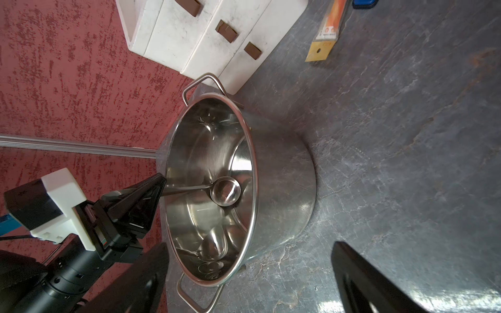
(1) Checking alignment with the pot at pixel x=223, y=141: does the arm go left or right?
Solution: Looks like left.
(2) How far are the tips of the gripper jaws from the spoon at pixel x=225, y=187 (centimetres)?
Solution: Around 30.9 cm, I'd say.
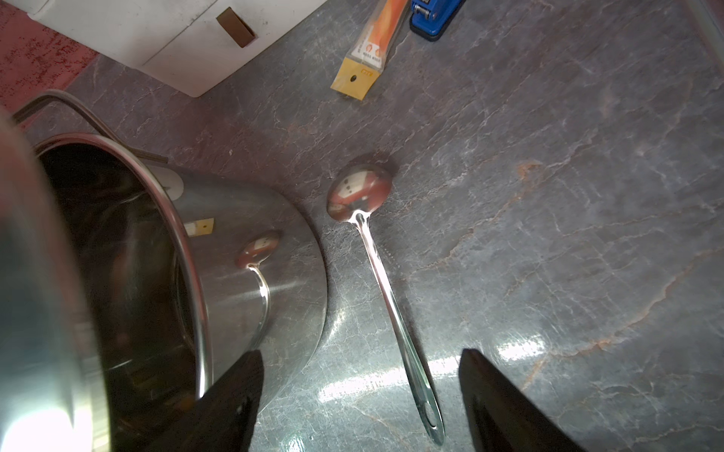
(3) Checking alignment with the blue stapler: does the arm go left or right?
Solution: Looks like right.
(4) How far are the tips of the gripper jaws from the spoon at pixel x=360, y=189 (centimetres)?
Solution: Around 17.1 cm, I'd say.
